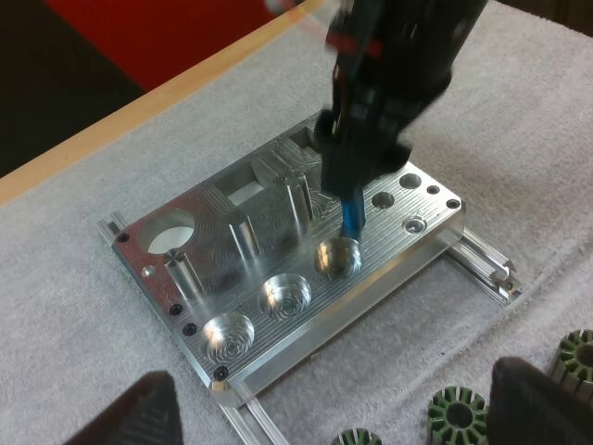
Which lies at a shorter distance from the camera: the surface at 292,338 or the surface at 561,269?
The surface at 292,338
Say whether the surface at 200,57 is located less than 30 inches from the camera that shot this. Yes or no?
No
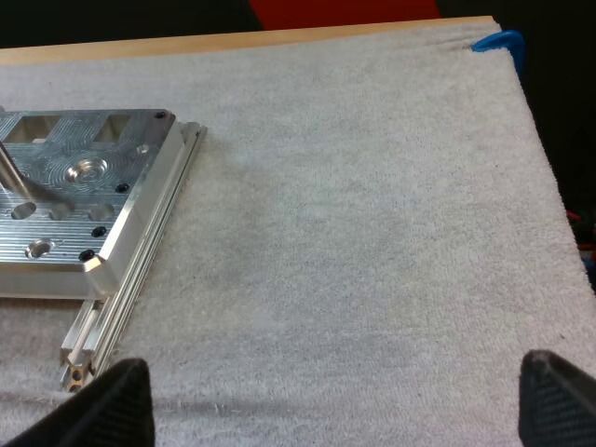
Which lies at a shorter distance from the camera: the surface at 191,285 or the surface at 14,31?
The surface at 191,285
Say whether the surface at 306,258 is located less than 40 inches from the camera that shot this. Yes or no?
Yes
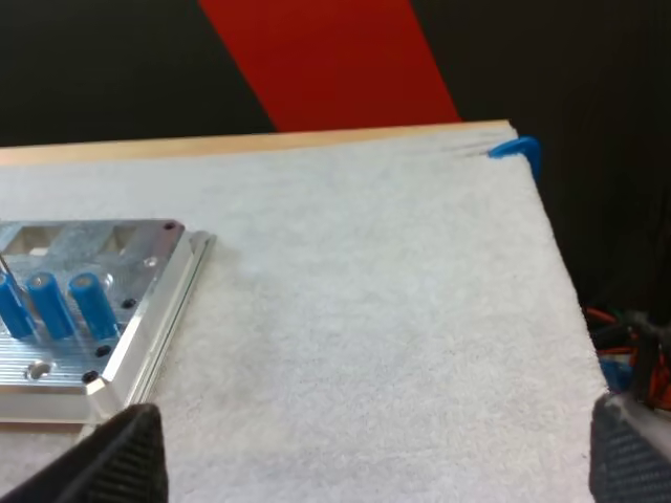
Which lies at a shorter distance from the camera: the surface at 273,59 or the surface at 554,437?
The surface at 554,437
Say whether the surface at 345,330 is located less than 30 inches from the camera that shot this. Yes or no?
Yes
